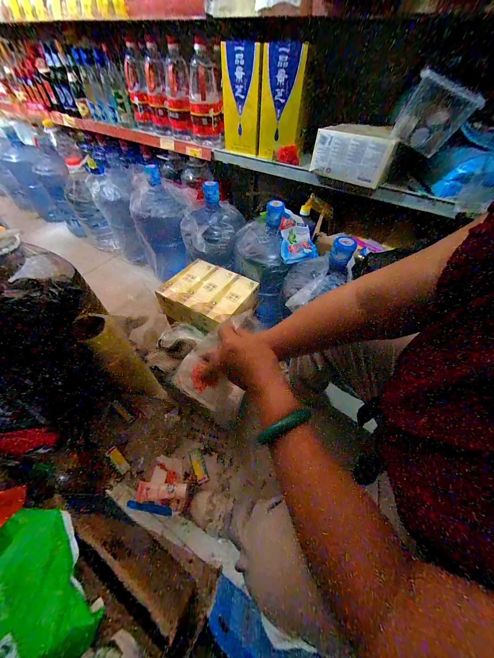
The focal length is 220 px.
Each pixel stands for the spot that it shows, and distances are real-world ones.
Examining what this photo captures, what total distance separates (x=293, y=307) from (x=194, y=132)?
970 mm

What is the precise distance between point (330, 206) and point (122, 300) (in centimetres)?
115.1

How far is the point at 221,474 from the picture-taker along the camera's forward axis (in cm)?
64.2

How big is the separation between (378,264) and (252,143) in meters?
0.75

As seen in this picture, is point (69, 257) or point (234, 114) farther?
point (69, 257)

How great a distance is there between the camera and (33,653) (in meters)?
0.25

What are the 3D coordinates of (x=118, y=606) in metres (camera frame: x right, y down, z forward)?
(-0.190, 0.412, 0.321)

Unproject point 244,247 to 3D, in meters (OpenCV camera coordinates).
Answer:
(-0.009, -0.280, 0.744)

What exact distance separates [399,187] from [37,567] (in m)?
1.14

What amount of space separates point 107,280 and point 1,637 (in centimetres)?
122.5

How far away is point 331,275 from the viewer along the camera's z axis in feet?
1.88

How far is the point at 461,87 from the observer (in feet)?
1.62

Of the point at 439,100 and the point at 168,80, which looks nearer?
the point at 439,100

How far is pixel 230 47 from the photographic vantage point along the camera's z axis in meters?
0.70

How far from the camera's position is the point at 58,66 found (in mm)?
1130

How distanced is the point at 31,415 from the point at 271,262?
75.1 cm

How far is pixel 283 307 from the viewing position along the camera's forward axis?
0.60 meters

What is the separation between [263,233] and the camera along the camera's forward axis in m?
0.71

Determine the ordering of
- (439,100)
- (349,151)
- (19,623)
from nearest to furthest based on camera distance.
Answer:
(19,623), (439,100), (349,151)

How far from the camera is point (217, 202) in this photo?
810mm

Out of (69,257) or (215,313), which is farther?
(69,257)

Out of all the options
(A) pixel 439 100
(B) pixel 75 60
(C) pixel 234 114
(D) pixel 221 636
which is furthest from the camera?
(B) pixel 75 60

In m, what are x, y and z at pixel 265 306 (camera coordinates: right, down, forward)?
(0.053, -0.066, 0.633)
